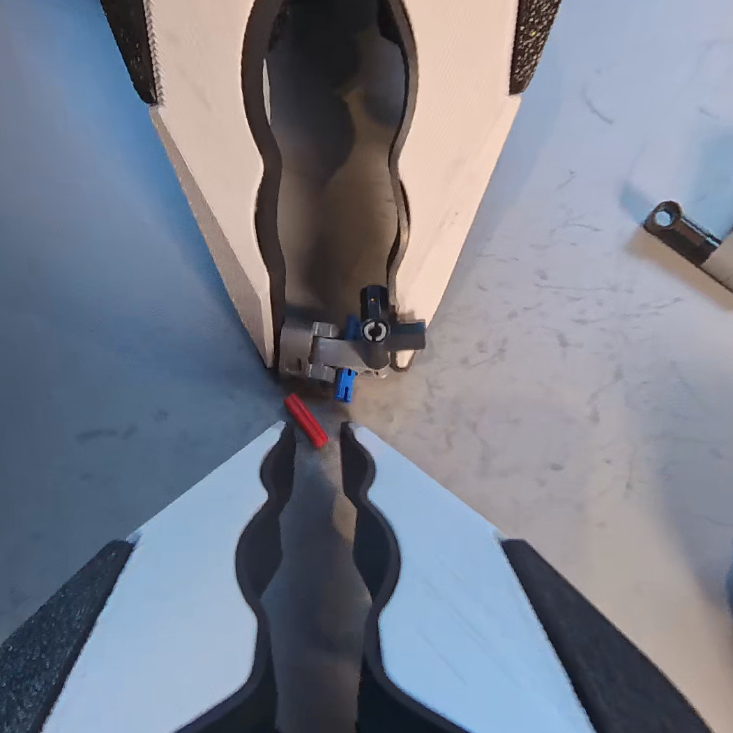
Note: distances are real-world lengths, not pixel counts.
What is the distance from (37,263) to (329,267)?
0.09m

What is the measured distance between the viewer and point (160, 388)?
15.8 centimetres

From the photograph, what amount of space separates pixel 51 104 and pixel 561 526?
20.0cm

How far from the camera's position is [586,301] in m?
0.17

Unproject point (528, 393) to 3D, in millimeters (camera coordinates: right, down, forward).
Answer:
(44, 10, 161)

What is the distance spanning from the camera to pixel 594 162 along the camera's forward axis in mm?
189

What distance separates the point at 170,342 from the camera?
6.44 inches

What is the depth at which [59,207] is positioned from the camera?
17.8 centimetres

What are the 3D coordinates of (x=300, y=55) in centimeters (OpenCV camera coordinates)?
(-2.2, -9.3, 20.0)

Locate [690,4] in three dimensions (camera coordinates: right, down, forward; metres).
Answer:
(0.098, -0.106, 0.210)

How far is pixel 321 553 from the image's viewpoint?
14.3cm

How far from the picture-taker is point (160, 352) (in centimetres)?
16.2

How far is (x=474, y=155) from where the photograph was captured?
132 mm

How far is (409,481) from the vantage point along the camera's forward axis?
4.30 inches
